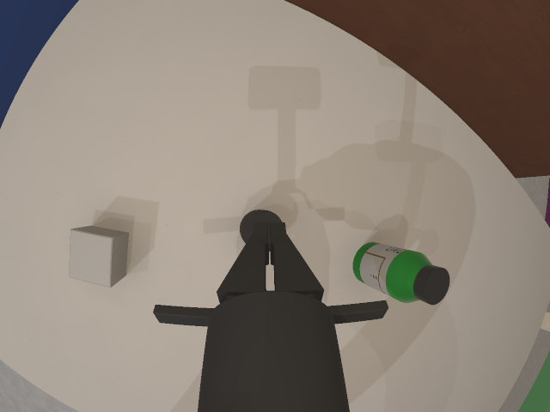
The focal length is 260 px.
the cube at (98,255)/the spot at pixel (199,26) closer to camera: The cube at (98,255)
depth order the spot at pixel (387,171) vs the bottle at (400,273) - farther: The spot at pixel (387,171)
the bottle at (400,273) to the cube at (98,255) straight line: 9.5 in
